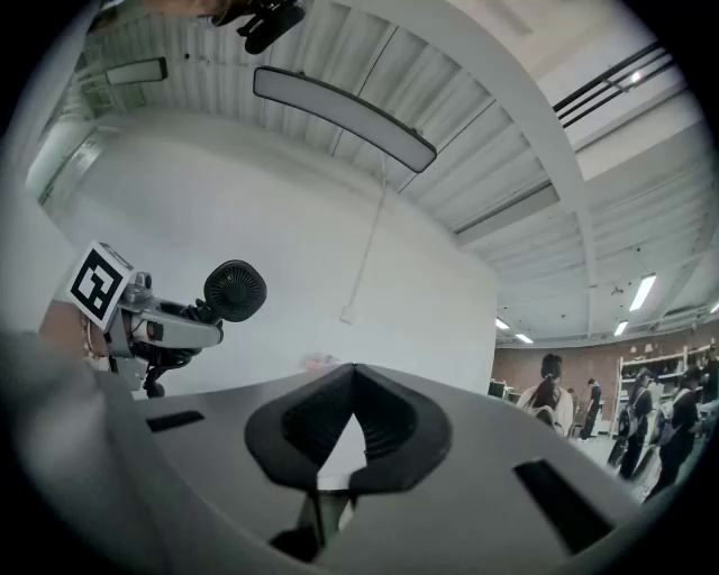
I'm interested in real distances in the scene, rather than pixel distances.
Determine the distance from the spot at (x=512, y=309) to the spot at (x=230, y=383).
417.7 cm.
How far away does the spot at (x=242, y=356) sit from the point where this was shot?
73.4 cm.
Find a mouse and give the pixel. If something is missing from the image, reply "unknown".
unknown
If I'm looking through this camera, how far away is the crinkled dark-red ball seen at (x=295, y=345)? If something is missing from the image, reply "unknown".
unknown
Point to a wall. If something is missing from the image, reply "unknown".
(x=281, y=213)
